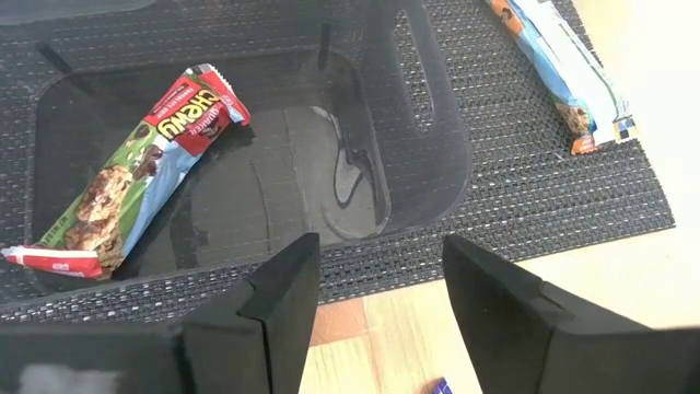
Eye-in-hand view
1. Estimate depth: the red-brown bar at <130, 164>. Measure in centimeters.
15.6
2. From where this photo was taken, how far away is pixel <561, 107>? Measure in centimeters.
21.4
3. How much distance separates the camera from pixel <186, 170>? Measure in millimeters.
177
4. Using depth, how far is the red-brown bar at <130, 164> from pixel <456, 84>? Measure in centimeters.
18.4
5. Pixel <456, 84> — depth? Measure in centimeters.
22.0
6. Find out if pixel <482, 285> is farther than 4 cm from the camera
Yes.
